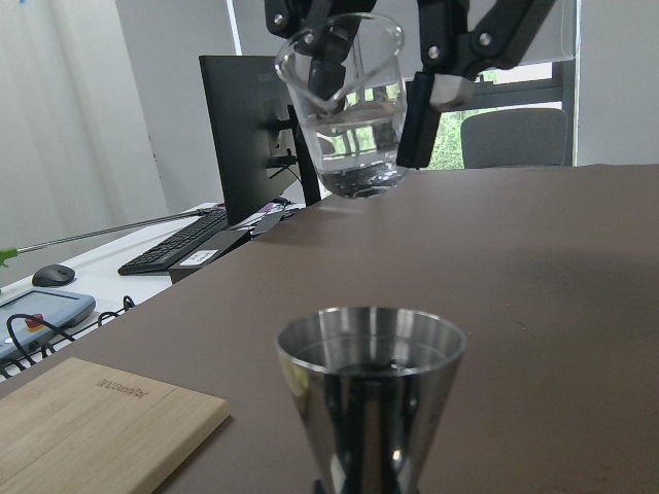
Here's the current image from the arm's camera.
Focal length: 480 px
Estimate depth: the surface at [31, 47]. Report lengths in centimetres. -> Approximately 215.8 centimetres.
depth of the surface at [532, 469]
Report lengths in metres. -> About 0.341 metres.
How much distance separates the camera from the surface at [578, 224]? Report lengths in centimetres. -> Around 78.1 centimetres.
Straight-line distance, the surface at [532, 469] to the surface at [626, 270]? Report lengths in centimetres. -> Approximately 37.8 centimetres.
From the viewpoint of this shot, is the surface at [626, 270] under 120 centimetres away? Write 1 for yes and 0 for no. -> 1
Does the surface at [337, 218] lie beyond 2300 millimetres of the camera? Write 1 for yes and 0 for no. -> 0
